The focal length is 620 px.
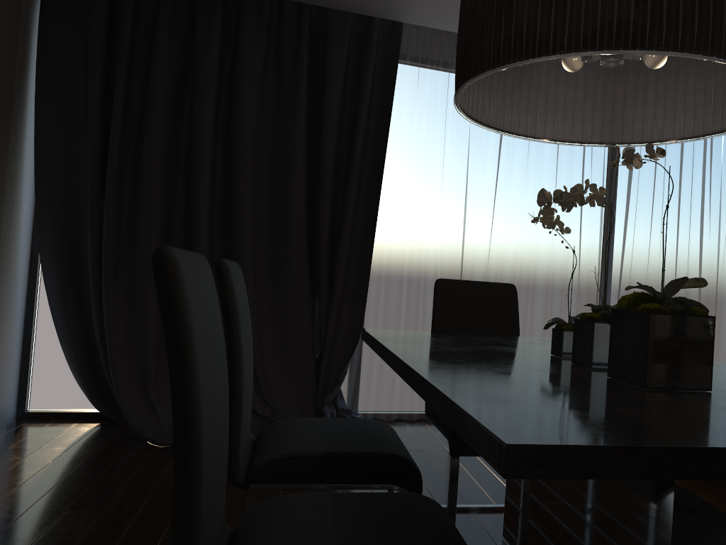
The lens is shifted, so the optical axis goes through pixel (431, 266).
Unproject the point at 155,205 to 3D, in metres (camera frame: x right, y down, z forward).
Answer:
(-1.55, -0.34, 3.50)

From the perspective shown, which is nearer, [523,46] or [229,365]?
[523,46]

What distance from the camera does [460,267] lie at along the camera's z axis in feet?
14.2

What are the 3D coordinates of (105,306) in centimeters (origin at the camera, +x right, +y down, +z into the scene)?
(-179, 22, 342)

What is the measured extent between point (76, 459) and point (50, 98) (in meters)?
1.97

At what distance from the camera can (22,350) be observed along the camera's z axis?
3582 millimetres

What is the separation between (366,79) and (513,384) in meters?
3.15

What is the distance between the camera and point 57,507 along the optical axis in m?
2.35

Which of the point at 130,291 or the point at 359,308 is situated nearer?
the point at 130,291

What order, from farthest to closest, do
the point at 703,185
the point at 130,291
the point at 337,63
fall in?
the point at 703,185 → the point at 337,63 → the point at 130,291

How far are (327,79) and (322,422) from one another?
2.55m

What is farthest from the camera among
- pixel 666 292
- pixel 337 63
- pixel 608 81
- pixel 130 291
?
pixel 337 63

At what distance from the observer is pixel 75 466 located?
2.83m

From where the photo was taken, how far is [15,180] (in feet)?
10.8

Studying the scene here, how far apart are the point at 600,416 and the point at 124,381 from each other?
3.14 metres

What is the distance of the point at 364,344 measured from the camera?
164 inches

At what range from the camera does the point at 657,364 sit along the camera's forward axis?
1220mm

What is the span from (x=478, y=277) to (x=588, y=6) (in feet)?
10.5

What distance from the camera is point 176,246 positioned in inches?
143

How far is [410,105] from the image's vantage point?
420 cm

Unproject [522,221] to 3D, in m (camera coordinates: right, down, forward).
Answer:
(0.65, -0.32, 4.46)

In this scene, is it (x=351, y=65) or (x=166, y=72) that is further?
(x=351, y=65)

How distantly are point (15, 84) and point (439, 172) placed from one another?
2443 millimetres
